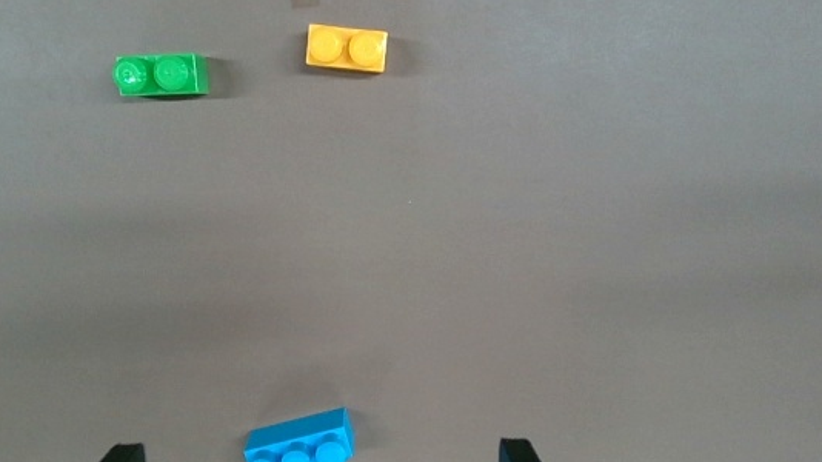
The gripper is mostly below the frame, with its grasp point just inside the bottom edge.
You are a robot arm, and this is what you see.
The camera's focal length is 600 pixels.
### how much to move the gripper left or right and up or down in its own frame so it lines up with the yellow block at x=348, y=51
Move the gripper 0.2 centimeters to the left and 17.3 centimeters up.

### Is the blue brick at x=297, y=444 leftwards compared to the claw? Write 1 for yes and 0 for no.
1

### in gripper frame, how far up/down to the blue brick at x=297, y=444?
In gripper coordinates, the vertical correction needed to align with the blue brick at x=297, y=444 is 16.6 centimeters down.

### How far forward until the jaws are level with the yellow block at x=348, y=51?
32.2 centimeters ahead.

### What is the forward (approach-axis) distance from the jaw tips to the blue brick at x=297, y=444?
Approx. 36.0 centimeters.

